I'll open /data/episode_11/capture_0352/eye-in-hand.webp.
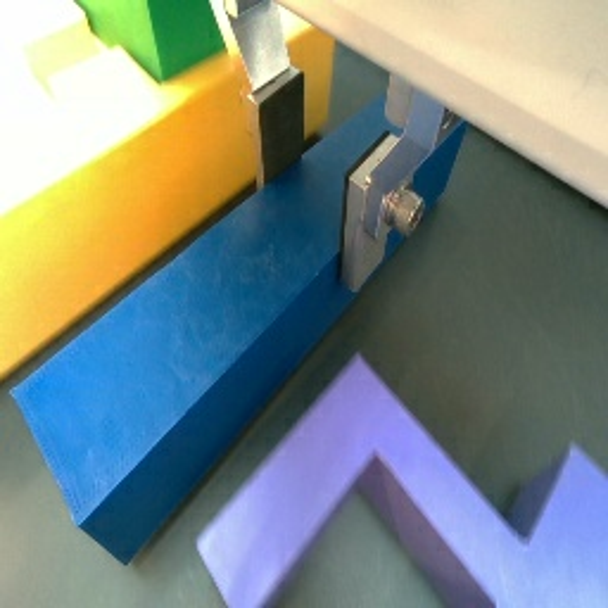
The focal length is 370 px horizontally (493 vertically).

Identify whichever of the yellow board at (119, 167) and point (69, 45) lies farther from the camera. point (69, 45)
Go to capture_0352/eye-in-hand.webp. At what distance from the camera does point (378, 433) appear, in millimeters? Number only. 115
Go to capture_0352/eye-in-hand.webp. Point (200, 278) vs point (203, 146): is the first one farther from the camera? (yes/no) No.
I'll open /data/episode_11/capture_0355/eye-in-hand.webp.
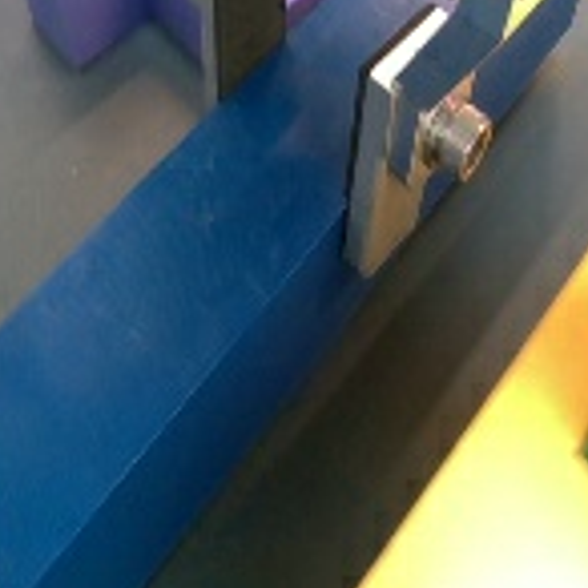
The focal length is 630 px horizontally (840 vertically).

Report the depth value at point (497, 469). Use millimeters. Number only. 96
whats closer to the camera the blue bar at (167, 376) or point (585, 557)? point (585, 557)
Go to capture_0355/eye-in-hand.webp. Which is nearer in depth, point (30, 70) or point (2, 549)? point (2, 549)
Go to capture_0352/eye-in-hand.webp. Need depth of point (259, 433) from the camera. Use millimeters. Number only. 145
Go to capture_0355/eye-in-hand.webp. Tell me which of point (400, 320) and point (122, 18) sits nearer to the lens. point (400, 320)
